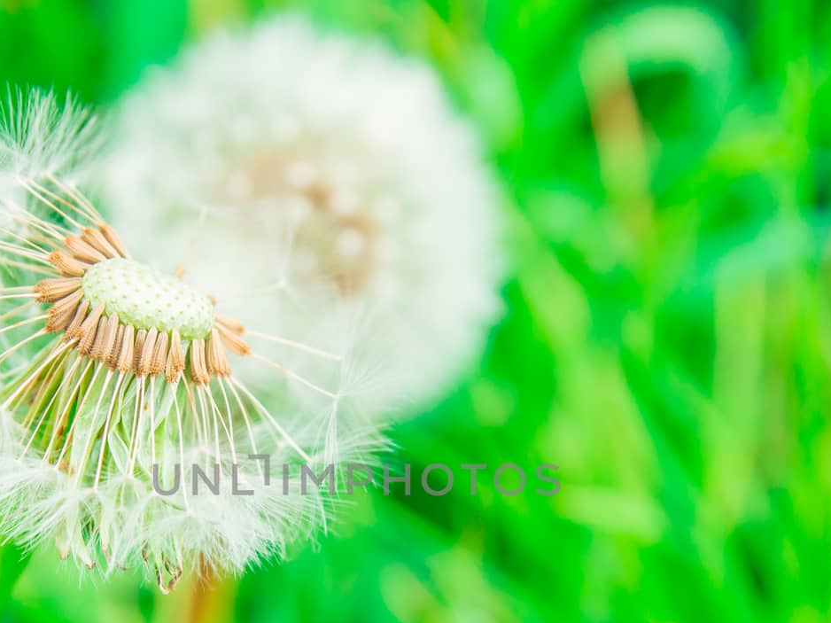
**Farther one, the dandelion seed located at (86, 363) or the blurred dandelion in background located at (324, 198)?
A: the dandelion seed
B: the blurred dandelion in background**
B

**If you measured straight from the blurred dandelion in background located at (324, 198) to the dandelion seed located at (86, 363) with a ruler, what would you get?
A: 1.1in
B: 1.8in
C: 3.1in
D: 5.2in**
C

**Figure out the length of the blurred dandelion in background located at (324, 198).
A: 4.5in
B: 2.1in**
B

